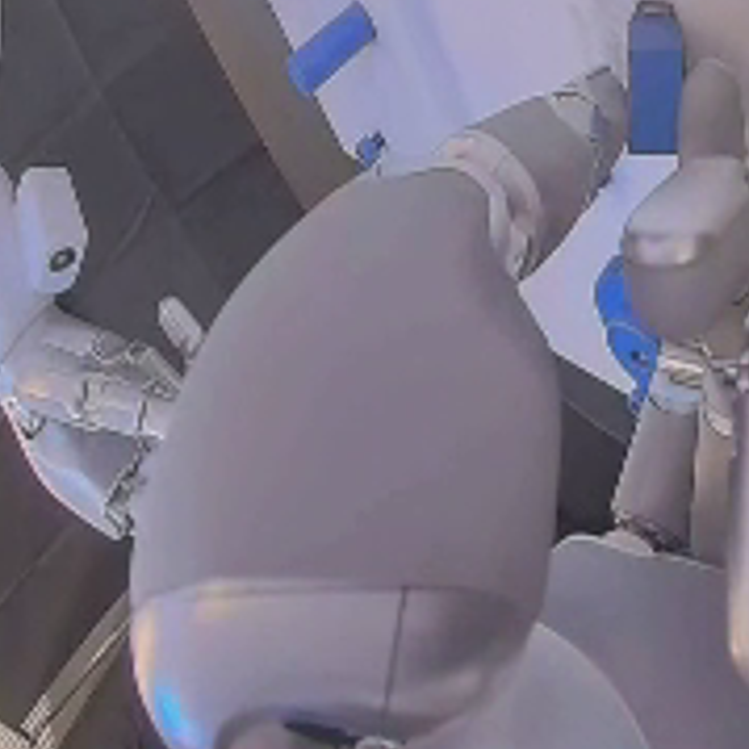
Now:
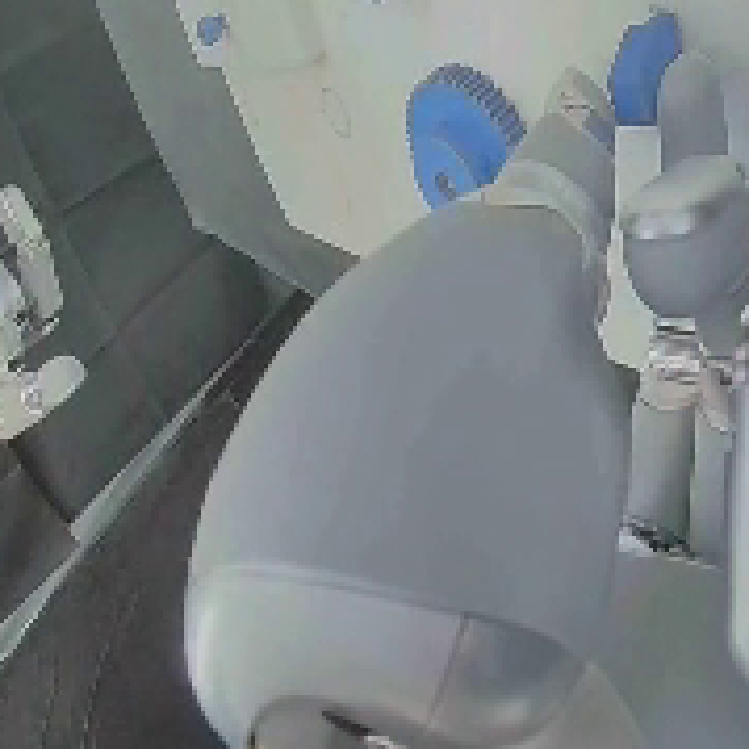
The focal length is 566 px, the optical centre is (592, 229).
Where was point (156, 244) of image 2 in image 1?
[263, 225]
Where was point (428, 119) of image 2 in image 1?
[627, 306]
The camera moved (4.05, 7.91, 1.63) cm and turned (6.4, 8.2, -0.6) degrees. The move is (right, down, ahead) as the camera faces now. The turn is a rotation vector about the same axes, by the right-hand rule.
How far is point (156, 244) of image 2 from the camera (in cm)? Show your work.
Same point in image 1: (263, 225)
Lens distortion: too large to triangulate
Depth ≈ 100.5 cm
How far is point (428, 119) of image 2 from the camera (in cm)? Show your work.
Same point in image 1: (627, 306)
Lens distortion: too large to triangulate
Depth ≈ 19.6 cm
